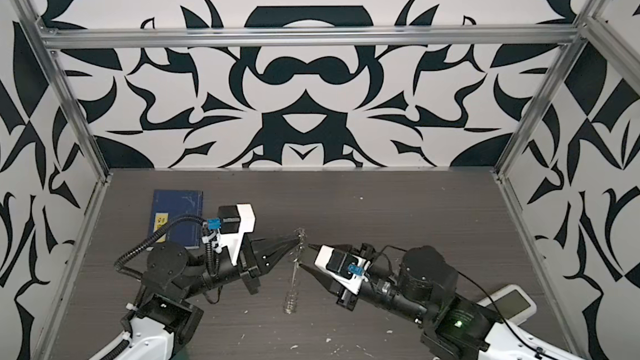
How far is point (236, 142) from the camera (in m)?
1.20
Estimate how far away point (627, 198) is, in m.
0.83
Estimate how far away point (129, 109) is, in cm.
111.2
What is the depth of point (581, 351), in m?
0.95
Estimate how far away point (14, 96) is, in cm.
88.8
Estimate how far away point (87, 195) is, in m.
1.23
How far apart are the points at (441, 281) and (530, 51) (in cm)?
78.0
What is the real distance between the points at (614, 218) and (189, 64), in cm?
98.3
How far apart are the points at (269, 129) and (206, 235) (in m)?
0.64
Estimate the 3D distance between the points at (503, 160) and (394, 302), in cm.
84.9
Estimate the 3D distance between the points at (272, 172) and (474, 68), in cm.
58.9
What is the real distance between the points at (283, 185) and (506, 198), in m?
0.65
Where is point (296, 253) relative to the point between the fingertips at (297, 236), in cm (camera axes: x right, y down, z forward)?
-0.3, 2.6, 0.3
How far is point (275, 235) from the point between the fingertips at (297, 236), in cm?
3.7
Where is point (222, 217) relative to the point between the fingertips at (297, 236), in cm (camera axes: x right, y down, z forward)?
-10.3, -3.2, -9.8
